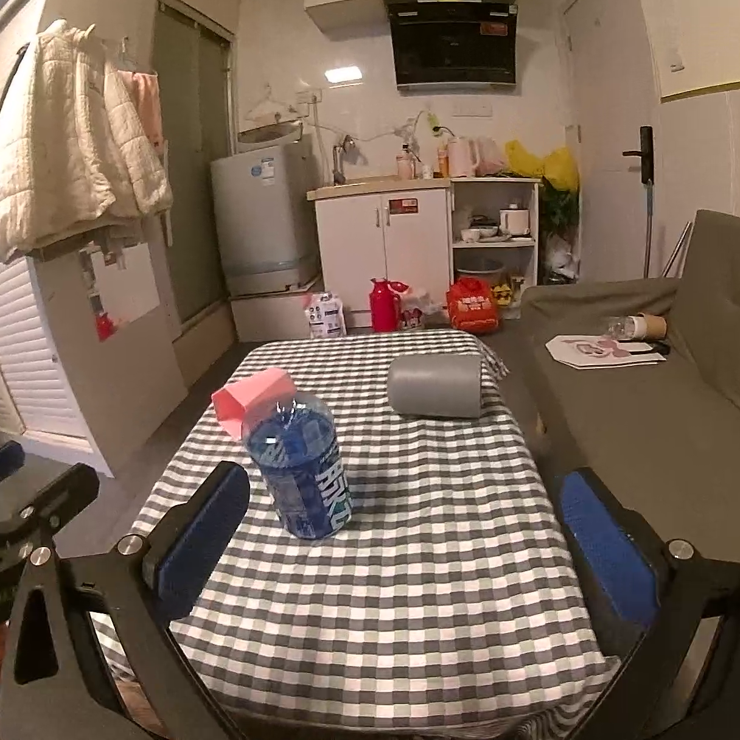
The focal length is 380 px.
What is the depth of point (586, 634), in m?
0.176
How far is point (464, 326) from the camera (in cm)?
187.3
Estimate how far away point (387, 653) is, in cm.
18.6
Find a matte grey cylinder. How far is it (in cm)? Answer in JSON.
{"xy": [436, 384], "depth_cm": 39.7}
